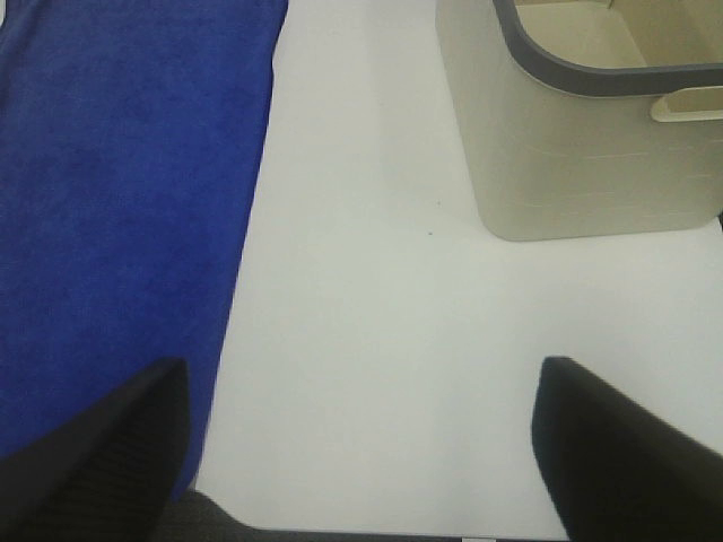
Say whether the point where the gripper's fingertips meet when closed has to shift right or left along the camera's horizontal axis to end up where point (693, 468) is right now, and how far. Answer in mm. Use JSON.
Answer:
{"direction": "right", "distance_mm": 45}

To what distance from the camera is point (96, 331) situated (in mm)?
445

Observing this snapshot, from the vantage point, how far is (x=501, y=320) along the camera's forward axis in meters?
0.451

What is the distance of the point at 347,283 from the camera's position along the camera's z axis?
466 millimetres

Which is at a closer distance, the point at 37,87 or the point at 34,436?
the point at 34,436

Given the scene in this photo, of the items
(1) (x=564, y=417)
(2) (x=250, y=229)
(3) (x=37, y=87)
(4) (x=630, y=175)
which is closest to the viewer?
(1) (x=564, y=417)

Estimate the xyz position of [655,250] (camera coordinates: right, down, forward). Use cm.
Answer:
(24.8, -0.1, 48.1)

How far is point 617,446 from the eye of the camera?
0.088m

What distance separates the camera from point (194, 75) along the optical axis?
1.879 ft

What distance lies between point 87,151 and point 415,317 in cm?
33.8

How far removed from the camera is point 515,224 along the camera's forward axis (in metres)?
0.459

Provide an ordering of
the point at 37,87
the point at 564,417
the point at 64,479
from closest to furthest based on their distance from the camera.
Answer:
the point at 64,479, the point at 564,417, the point at 37,87

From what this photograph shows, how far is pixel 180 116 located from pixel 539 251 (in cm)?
35.7

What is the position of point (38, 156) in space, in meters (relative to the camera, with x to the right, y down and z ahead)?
(-0.296, -0.087, 0.523)

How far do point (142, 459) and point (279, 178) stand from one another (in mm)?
433

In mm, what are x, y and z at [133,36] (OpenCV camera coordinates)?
(-238, -225, 596)

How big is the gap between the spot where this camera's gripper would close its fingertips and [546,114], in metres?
0.281

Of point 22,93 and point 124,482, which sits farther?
point 22,93

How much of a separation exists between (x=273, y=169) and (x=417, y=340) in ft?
0.677

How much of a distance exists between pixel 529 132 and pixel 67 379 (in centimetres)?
37.7

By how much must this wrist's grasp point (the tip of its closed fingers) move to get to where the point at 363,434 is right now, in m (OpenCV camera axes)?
(0.001, 0.101, 0.289)

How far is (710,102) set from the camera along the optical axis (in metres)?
0.327

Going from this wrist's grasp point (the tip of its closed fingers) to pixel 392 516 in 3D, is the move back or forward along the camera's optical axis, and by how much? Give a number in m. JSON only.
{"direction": "forward", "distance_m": 0.264}

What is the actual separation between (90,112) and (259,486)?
0.384m

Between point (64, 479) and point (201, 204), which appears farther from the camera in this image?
point (201, 204)

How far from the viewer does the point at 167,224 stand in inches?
19.34

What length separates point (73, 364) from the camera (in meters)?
0.433
